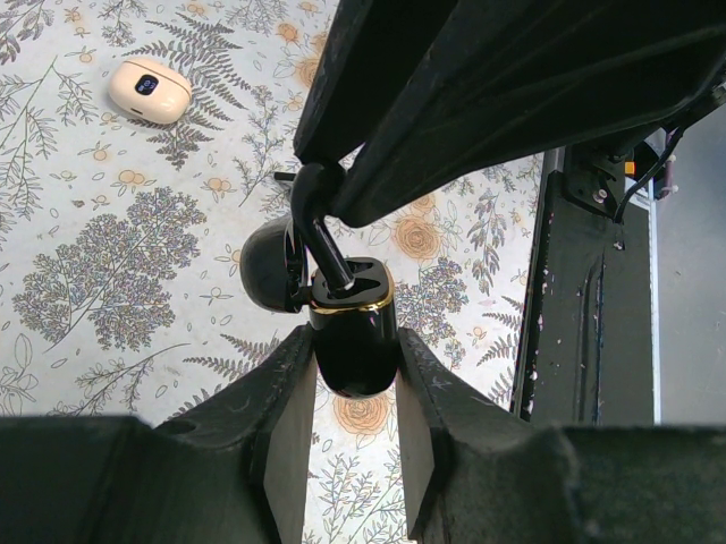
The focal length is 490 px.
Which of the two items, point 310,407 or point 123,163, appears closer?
point 310,407

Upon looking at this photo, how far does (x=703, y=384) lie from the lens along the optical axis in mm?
447

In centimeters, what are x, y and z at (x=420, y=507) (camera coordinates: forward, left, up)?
(8.5, -1.0, -4.2)

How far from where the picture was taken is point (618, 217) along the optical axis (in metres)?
0.492

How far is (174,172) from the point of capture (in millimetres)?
355

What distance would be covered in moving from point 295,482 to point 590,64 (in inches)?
3.84

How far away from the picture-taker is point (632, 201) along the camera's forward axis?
0.516 metres

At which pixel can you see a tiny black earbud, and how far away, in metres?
(323, 244), 0.116 metres

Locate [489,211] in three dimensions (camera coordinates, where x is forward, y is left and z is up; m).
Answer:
(0.446, -0.115, 0.055)

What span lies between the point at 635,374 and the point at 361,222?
406mm

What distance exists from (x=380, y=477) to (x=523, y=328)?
0.571 ft

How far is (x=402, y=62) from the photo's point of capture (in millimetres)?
105

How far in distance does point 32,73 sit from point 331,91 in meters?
0.355

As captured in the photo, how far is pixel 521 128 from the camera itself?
107mm

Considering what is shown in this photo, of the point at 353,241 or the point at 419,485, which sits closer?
the point at 419,485

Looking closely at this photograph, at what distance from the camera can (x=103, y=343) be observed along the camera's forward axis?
0.294 m

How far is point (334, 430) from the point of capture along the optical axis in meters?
0.321

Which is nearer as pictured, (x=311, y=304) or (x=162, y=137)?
(x=311, y=304)
